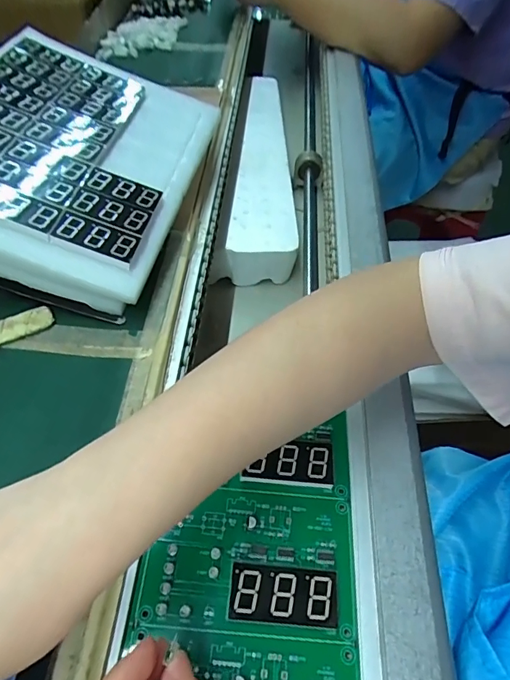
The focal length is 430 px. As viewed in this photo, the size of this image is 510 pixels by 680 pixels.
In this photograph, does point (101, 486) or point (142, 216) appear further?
point (142, 216)

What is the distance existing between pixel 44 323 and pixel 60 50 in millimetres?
294

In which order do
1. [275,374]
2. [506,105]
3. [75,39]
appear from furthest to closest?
[506,105], [75,39], [275,374]

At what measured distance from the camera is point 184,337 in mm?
350

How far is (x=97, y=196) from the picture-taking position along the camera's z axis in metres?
0.345

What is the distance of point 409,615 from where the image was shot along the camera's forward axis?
235 millimetres

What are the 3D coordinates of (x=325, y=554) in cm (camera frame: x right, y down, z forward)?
(4.3, 13.0, 26.1)

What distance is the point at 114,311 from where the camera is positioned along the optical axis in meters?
0.341

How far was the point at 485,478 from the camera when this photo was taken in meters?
0.439

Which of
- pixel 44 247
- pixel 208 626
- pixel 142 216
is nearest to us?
pixel 208 626

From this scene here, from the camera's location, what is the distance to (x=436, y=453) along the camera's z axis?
51.7 cm

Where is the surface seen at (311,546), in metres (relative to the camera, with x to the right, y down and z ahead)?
(0.035, 0.126, 0.264)

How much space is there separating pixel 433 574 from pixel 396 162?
2.348 feet

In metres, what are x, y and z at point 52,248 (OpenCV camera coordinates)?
(-0.149, -0.067, 0.317)

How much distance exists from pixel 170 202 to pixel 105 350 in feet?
0.473

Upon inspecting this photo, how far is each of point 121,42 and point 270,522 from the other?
2.244ft

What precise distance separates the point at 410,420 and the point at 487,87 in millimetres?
692

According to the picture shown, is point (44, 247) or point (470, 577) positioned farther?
point (470, 577)

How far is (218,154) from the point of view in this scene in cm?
48.8

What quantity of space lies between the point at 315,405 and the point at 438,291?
0.298 feet

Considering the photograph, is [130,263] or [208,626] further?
[130,263]

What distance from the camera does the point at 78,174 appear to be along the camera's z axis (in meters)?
0.350

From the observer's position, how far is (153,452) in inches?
6.83
